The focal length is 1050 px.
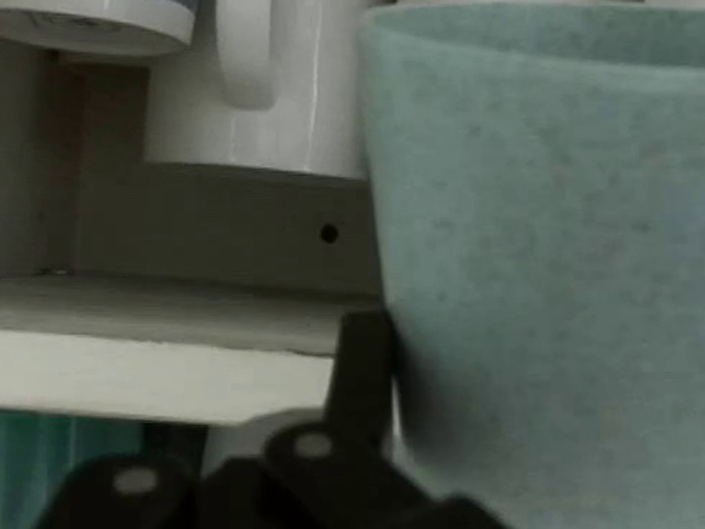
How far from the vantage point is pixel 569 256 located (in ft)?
0.404

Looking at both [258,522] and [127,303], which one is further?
[127,303]

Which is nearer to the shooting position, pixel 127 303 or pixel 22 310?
pixel 22 310

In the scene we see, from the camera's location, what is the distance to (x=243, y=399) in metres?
0.249

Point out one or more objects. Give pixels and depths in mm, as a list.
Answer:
- pale blue-green cup (665,182): 115 mm

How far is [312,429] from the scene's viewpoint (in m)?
0.123

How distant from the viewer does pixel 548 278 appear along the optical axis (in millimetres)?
126

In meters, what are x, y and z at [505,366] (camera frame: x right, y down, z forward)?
(0.020, 0.013, 0.134)

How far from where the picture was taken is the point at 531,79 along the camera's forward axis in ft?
0.380

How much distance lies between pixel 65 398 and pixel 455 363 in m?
0.134

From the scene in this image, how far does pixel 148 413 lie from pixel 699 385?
0.154m

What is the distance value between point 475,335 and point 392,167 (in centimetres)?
2.5

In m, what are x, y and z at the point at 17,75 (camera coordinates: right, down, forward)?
(-0.127, -0.073, 0.410)

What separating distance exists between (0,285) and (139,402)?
0.473 feet

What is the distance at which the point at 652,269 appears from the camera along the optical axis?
0.120m

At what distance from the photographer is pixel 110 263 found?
0.473 m

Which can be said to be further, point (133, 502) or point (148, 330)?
point (148, 330)

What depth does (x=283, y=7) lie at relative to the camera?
14.06 inches
